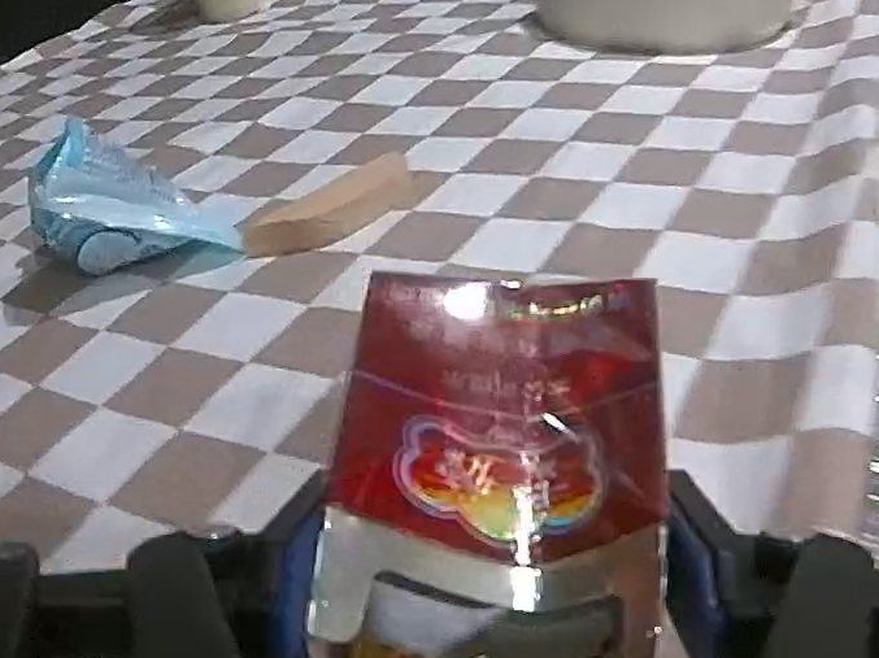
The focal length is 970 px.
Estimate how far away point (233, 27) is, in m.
0.77
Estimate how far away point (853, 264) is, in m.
0.33
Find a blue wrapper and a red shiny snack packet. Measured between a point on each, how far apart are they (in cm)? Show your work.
Blue wrapper: at (108, 212), depth ~ 38.4 cm
Red shiny snack packet: at (497, 410), depth ~ 12.8 cm
Difference across the image ~ 17.2 cm
Depth difference = 38.4 - 12.8 = 25.6 cm
Straight-line distance = sqrt(difference across the image**2 + depth difference**2) = sqrt(17.2**2 + 25.6**2) = 30.8 cm
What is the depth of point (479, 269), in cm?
38.2
